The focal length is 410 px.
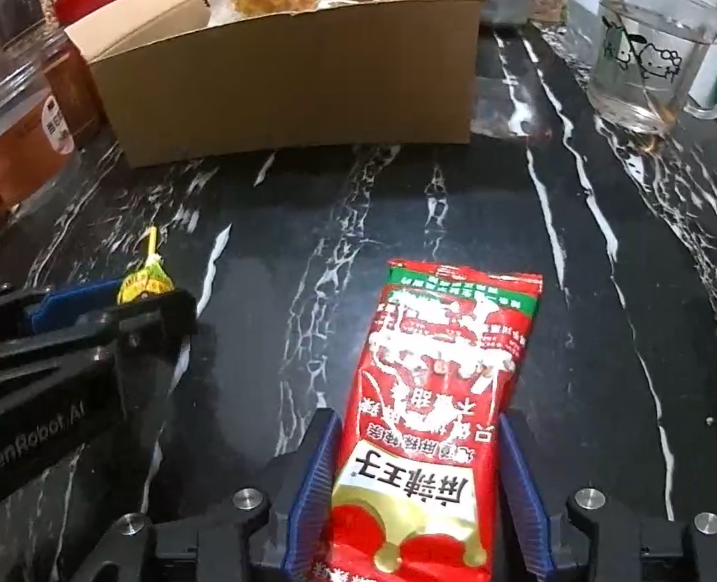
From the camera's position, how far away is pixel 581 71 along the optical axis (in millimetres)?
298

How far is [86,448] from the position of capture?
5.25 inches

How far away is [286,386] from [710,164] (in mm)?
307

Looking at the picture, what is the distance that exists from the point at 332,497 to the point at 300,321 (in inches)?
2.85

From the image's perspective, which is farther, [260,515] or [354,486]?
[354,486]

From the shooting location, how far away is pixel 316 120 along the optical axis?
21.9 cm

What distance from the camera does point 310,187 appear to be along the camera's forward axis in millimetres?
211

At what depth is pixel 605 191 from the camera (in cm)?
18.9

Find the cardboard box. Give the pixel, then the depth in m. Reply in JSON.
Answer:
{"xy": [293, 74], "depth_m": 0.193}

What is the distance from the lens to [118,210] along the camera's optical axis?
229mm

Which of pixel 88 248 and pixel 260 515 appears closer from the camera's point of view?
pixel 260 515

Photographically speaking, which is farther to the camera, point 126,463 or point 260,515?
point 126,463

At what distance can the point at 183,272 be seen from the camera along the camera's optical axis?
185 millimetres

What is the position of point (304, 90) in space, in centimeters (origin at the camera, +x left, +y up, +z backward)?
(3.2, 10.7, -20.2)

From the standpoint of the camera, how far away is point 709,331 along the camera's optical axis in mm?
129

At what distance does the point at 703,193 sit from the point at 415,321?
21.0 cm

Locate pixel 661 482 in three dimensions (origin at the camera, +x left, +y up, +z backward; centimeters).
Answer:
(-9.8, -6.4, -9.8)

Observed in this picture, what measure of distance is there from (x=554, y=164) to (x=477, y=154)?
45 mm

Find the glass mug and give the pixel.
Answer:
[648, 53]

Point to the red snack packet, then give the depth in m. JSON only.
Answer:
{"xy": [427, 422], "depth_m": 0.115}
